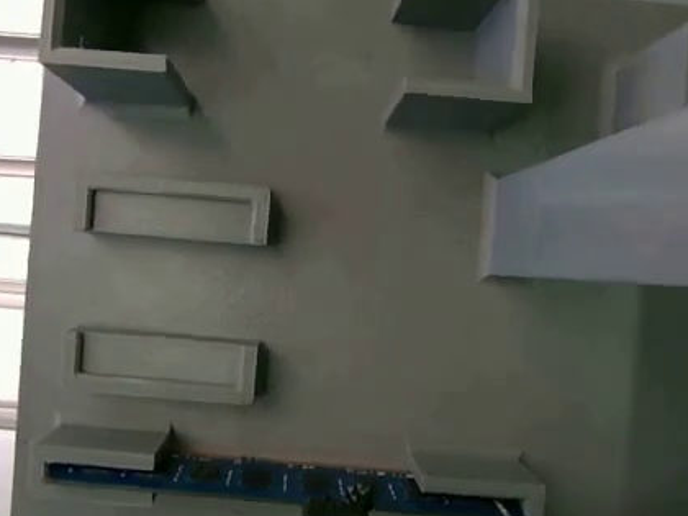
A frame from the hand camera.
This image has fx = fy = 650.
From this vantage point, how far off is the ram located at (264, 479)? [inches]
Approximately 7.3 in.

From this vantage point, how far off is point (190, 77)? [inches]
Approximately 7.9 in.

From this vantage point, how far off is point (675, 357)? [inches]
Approximately 8.4 in.

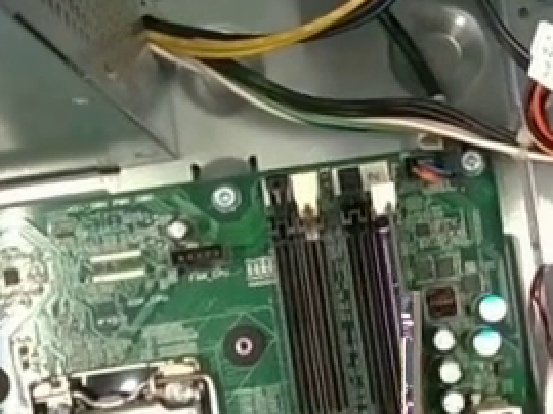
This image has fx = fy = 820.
From this vantage point, how far off is the motherboard located at (152, 275)? [inches]
Approximately 9.5 in.

From this vantage point, how far off is point (103, 197)? [inches]
Approximately 9.7 in.

From this vantage point, how far off is point (150, 9)? [inches]
Approximately 9.8 in.

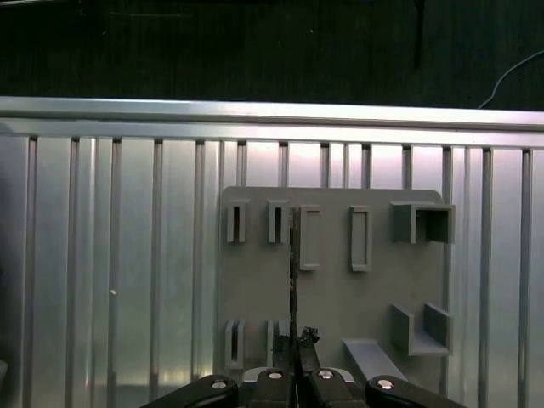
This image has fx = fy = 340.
From this vantage point, how far off is point (165, 45)? [inches]
Approximately 44.2 in.

From this vantage point, how far off is the fixture block located at (331, 297)? [inches]
Approximately 12.4 in.

From this vantage point, how far off is point (103, 275)? [inches]
Approximately 12.4 in.

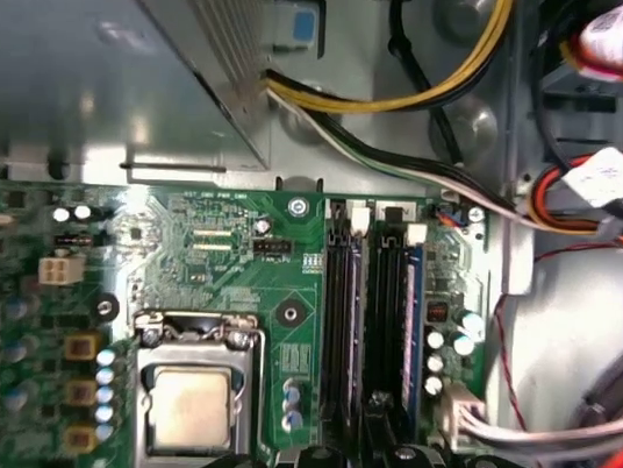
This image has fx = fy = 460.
From this vantage point, how far off is point (230, 0)? [inches]
Approximately 3.9 in.

From this vantage point, how far off is the processor located at (190, 403)? [inches]
Approximately 7.2 in.

From this vantage point, how far off is point (575, 149)? [inches]
Approximately 7.6 in.

